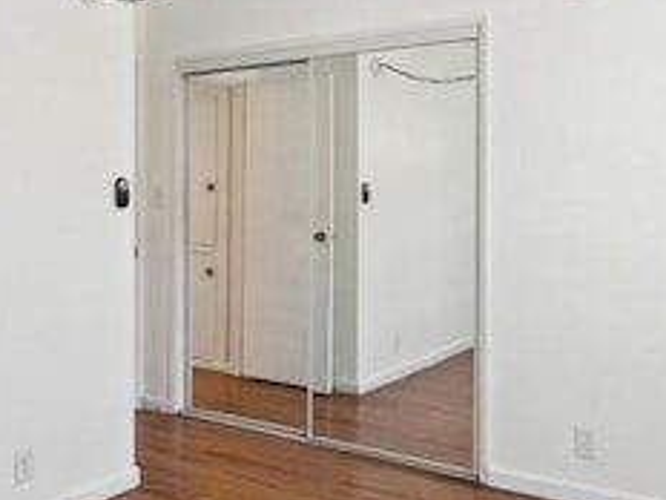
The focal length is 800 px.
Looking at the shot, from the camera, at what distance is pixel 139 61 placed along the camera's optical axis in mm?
4522

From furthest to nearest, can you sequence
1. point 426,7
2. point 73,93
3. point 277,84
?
point 277,84
point 426,7
point 73,93

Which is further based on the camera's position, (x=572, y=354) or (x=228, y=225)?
(x=228, y=225)

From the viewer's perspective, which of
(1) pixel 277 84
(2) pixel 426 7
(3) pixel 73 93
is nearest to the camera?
(3) pixel 73 93

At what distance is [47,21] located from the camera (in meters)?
2.95

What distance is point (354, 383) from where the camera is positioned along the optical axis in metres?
4.40

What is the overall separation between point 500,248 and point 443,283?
79cm

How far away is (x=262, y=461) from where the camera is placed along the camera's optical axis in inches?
150

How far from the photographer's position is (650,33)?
3.14m

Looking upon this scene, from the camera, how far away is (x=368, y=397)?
4.39 meters

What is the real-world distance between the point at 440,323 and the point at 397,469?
879mm

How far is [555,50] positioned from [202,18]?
77.7 inches

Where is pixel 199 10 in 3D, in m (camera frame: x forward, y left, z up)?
(4.32, 0.75, 1.34)

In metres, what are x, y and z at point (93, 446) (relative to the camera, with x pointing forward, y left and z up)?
(3.25, 0.99, -0.80)

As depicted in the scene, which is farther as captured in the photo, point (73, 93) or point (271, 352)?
point (271, 352)

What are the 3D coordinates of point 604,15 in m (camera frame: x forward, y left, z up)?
(3.22, -1.08, 0.95)

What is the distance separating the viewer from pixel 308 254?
169 inches

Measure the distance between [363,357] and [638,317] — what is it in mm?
1578

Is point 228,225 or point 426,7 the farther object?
point 228,225

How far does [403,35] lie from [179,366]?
2.20 meters

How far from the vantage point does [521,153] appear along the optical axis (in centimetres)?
343

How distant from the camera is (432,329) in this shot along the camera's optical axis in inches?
172

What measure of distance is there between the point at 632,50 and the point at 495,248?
3.19ft
